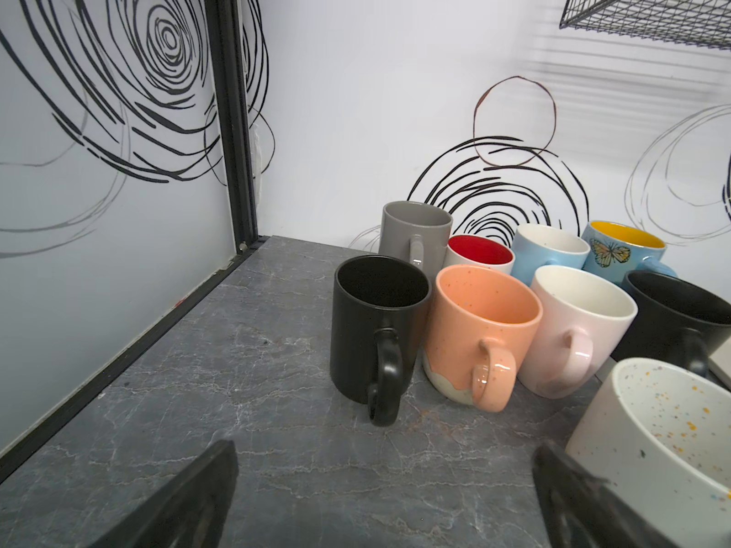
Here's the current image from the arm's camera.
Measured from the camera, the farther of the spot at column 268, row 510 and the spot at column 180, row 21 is the spot at column 180, row 21.
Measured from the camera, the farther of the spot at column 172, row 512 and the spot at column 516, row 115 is the spot at column 516, row 115.
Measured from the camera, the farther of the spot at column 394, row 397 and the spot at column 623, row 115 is the spot at column 623, row 115.
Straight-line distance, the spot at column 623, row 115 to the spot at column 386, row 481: 21.3in.
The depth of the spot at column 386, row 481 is 8.4in.
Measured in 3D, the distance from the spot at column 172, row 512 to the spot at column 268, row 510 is 6.2in.
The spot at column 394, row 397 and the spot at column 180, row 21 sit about 18.1in from each other.
